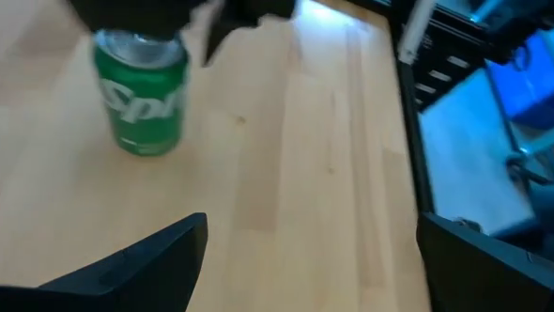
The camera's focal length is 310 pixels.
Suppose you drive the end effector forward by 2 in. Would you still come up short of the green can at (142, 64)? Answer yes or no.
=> yes
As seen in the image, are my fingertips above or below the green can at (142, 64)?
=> below
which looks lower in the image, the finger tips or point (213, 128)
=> the finger tips
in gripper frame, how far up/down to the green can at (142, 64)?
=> 54 mm up
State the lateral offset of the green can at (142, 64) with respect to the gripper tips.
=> 104 mm left
